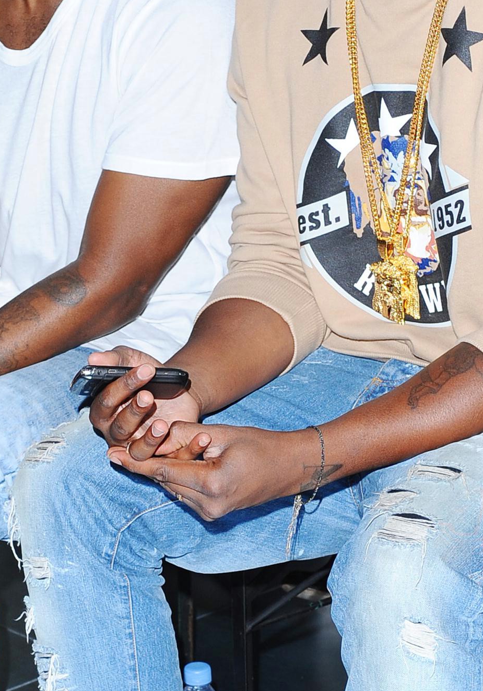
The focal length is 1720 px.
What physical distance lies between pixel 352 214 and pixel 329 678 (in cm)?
106

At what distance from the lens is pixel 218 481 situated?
1901mm

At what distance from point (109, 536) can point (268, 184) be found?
54 centimetres

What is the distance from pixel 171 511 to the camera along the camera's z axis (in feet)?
6.95

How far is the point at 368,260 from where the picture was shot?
2.23 metres

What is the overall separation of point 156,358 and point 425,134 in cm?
55

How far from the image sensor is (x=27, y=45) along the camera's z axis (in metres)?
2.55

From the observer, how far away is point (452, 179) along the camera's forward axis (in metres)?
2.13

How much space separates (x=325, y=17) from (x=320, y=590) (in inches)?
44.4

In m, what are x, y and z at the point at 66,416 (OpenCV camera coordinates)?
(-0.23, 0.10, 2.30)

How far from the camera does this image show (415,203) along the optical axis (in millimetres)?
2161

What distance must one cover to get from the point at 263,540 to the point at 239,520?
4cm

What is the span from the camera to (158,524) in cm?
211

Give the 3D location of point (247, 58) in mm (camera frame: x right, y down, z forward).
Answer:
(7, -384, 2326)

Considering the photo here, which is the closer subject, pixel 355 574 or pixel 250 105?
pixel 355 574

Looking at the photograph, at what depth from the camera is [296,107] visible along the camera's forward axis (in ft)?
7.48

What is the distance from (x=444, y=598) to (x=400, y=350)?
0.52m

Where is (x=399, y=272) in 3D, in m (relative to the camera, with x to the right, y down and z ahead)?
(0.20, -0.09, 2.20)

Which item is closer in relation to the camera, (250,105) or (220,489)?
(220,489)

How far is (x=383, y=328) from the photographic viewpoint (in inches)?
88.4
